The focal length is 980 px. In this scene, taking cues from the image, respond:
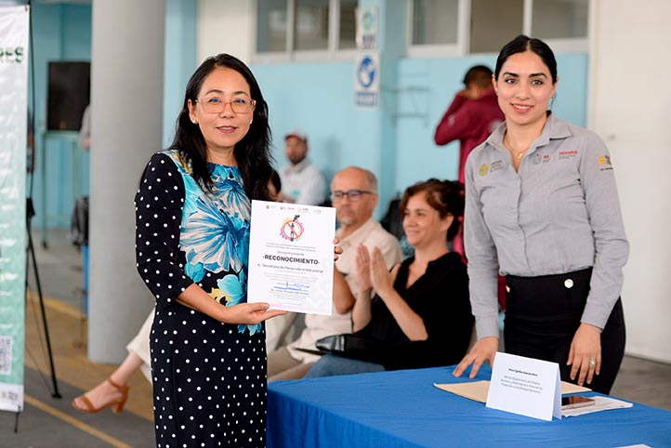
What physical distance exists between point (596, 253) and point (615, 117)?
4095 mm

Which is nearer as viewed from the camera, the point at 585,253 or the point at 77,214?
the point at 585,253

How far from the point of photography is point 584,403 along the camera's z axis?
245 centimetres

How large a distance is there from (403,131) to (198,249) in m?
6.28

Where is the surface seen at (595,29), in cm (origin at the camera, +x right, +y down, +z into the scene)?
(178, -134, 675)

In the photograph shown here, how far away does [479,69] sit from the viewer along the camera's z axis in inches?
252

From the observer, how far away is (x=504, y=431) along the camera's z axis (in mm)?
2230

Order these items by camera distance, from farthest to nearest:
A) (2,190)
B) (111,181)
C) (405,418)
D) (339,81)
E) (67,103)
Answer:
(67,103), (339,81), (111,181), (2,190), (405,418)

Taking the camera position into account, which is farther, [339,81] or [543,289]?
[339,81]

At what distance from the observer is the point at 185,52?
1105 centimetres

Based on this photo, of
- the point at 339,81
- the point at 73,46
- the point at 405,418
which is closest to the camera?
the point at 405,418

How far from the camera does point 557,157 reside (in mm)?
2705

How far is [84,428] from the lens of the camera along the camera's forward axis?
179 inches

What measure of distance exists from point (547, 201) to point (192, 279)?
3.35ft

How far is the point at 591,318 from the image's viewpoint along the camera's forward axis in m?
2.66

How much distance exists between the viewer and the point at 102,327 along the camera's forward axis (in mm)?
5902

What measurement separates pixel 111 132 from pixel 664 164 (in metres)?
3.45

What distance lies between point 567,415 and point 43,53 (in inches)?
525

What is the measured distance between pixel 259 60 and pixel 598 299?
7.97 metres

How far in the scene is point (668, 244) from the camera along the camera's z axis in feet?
20.5

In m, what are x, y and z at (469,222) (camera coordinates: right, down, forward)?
(0.40, 0.00, 2.92)

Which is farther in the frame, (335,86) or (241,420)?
(335,86)

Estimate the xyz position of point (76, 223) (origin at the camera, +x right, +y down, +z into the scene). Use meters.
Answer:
(-1.99, 0.00, 7.55)
